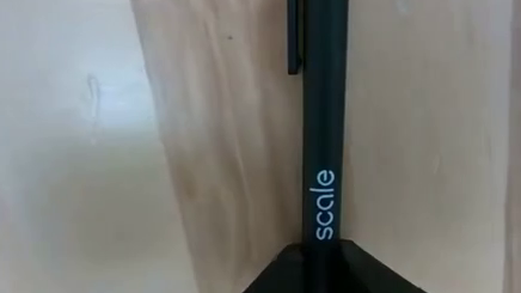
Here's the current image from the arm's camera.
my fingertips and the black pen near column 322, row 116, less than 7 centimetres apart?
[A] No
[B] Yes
[B]
